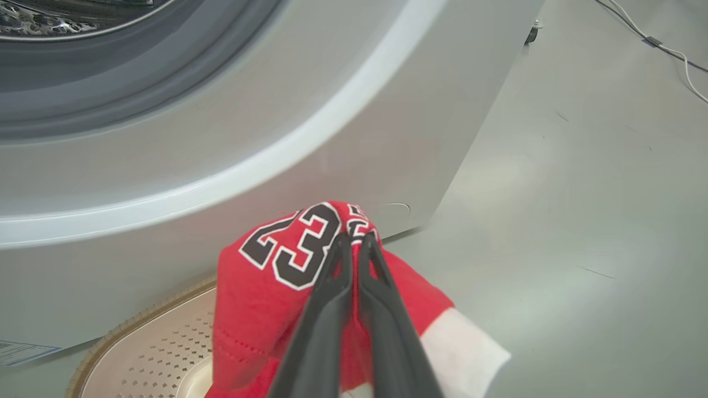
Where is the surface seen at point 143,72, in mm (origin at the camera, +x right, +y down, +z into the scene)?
(-115, -69, 158)

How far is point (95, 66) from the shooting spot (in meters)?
0.148

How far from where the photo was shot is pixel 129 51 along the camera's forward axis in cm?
14.8

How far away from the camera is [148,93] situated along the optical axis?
0.166 metres

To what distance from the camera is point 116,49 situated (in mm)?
147

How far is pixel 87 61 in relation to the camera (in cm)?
14.6

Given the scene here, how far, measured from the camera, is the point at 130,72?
0.513ft

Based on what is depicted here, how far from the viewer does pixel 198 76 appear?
0.166 meters

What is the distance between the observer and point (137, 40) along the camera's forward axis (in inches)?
5.76

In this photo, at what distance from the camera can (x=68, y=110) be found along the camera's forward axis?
159 mm
